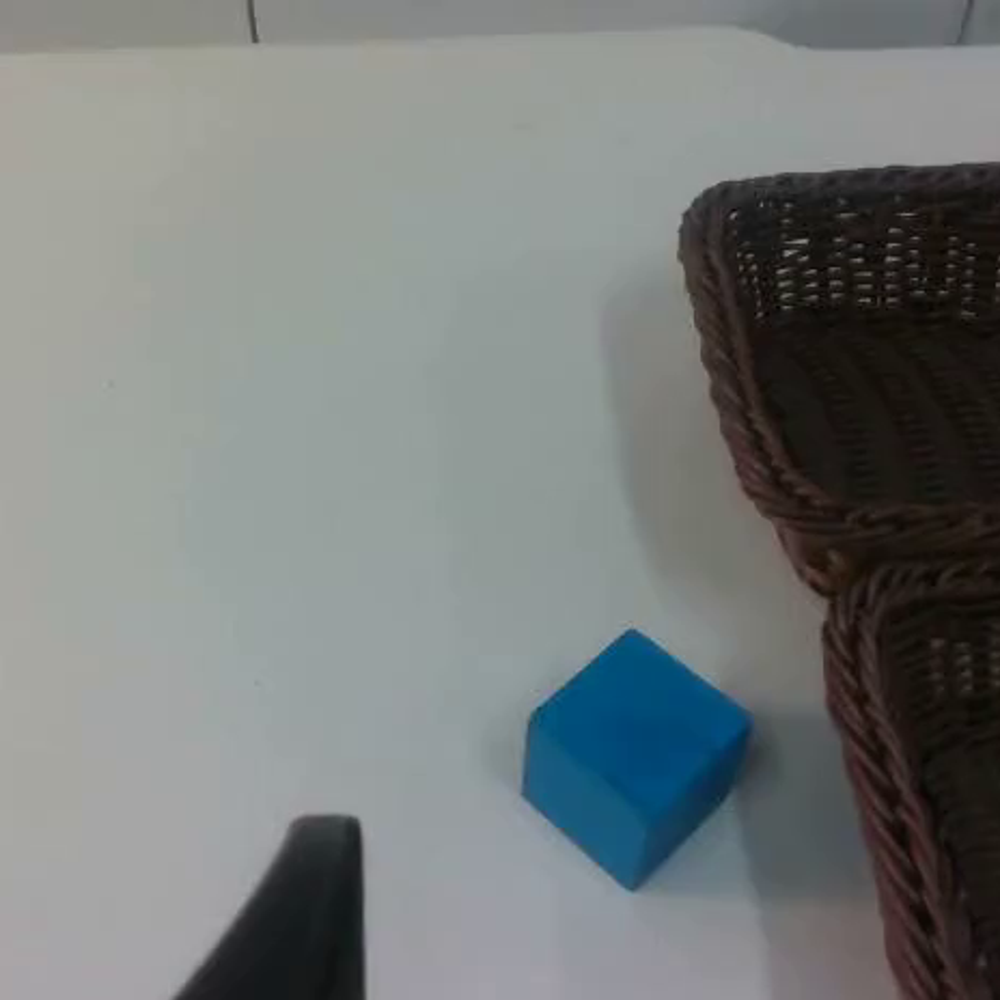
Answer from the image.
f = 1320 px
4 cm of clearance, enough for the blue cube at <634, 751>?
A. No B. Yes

A

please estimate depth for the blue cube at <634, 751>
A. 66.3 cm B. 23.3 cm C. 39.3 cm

C

